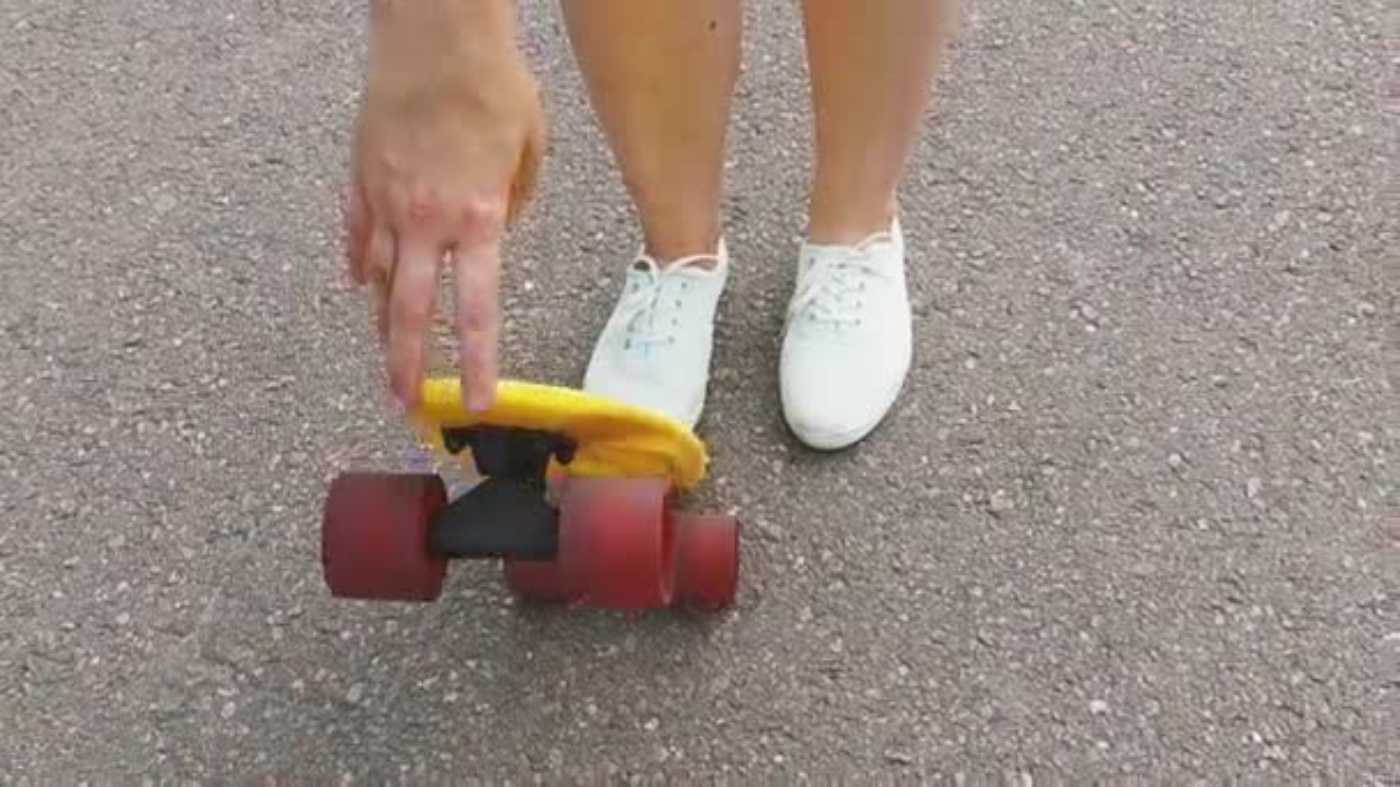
Relative to the camera, is the red skateboard wheel at x=615, y=541 nearer than the spot at x=265, y=465? (yes/no) yes
In this photo, does the spot at x=972, y=606 lie less than 3 ft from the point the shot was taken from? (yes/no) no
closer one? the white sneaker at x=846, y=339 / the yellow skateboard deck yellow skateboard deck
Can you tell how far the spot at x=553, y=442 is from the camera? (in feet) A rough figure will do. 4
the depth at the spot at x=1196, y=500? (in feet) A rough figure will do. 5
